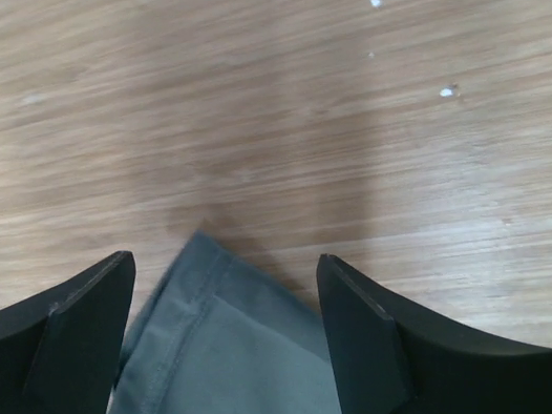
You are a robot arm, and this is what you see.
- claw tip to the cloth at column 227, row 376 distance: 5.3 cm
